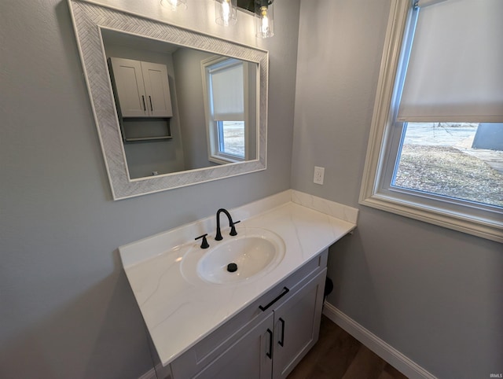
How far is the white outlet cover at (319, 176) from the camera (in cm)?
146.3
